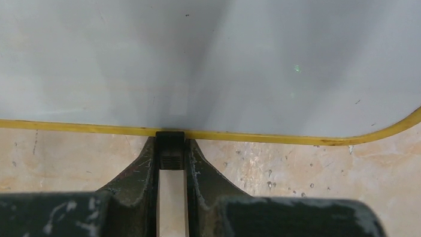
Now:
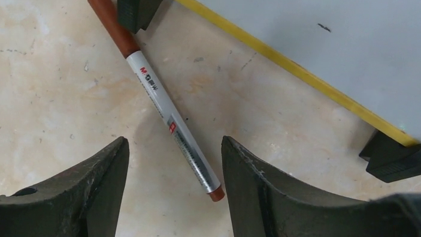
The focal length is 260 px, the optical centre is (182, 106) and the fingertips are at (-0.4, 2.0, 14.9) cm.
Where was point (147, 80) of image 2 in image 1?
out of view
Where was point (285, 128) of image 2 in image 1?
[100, 182]
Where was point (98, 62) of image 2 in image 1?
out of view
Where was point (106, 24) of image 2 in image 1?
out of view
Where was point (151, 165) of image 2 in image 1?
out of view
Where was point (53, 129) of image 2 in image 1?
out of view
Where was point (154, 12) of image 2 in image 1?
out of view
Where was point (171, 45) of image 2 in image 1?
out of view
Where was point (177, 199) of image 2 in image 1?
out of view
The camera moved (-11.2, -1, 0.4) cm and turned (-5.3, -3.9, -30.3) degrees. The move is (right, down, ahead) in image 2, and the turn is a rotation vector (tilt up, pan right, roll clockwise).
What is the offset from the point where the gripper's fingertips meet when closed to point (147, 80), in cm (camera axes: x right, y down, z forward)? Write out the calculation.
In image 1: out of view, so can't triangulate
Depth ≈ 14.9 cm
Right of the camera = (x − centre x) × depth ÷ focal length = (147 − 182) × 14.9 ÷ 260 = -2.0 cm
Down from the camera = (y − centre y) × depth ÷ focal length = (80 − 106) × 14.9 ÷ 260 = -1.5 cm
Offset = (right, down, depth) − fingertips = (-2.0, -1.5, 14.9) − (-0.4, 2.0, 14.9) = (-1.6, -3.5, 0.0) cm
Between the fingers? no
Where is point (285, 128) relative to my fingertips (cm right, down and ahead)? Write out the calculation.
In image 1: (100, 182)
Lens distortion: small
Without the rotation = (100, 182) rotated by (5.3, 3.9, 30.3) degrees = (99, 111)
Parallax in x = 99 − 285 = -186 px
Pixels from centre = 99 − 182 = -83 px
Depth = (focal length × move right − pixels from centre × move ahead) ÷ parallax = (260 × (-11.2) − (-83) × 0.4) ÷ (-186) = (-2912 − (-33.2)) ÷ (-186) = -2878.8 ÷ (-186) = 15.5 cm
Right of the camera = (x − centre x) × depth ÷ focal length = (285 − 182) × 15.5 ÷ 260 = 6.1 cm
Down from the camera = (y − centre y) × depth ÷ focal length = (128 − 106) × 15.5 ÷ 260 = 1.3 cm
Offset = (right, down, depth) − fingertips = (6.1, 1.3, 15.5) − (-0.4, 2.0, 14.9) = (6.5, -0.7, 0.6) cm
Between the fingers? no
